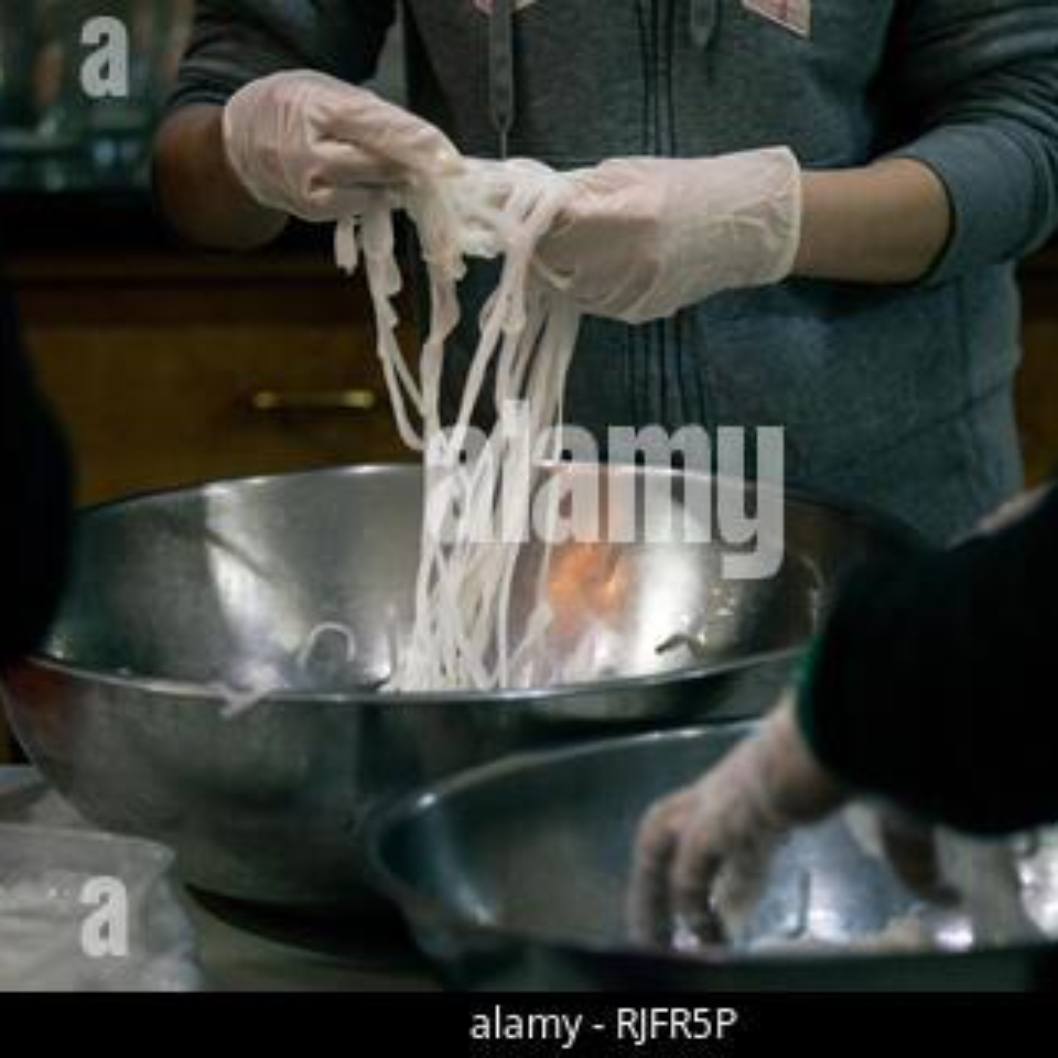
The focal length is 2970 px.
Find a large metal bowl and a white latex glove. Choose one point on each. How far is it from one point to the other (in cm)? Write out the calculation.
Large metal bowl: at (834, 894), depth ≈ 136.1 cm
White latex glove: at (672, 233), depth ≈ 169.8 cm
Difference across the image ≈ 34.2 cm
Depth difference = 169.8 − 136.1 = 33.7 cm
Distance = √(difference across the image² + depth difference²) = √(34.2² + 33.7²) = 48.0 cm
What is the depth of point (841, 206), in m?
1.780
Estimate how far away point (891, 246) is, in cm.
181.6
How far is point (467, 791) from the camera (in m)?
1.316
